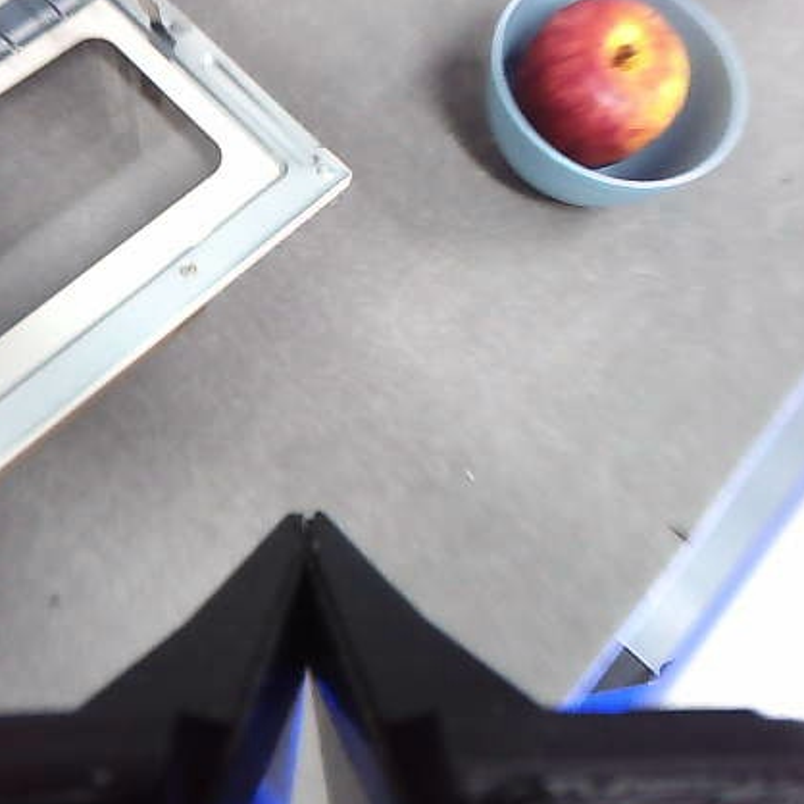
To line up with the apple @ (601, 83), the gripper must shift right.
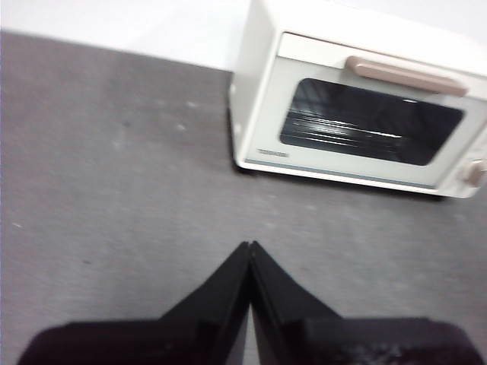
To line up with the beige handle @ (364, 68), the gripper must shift right.
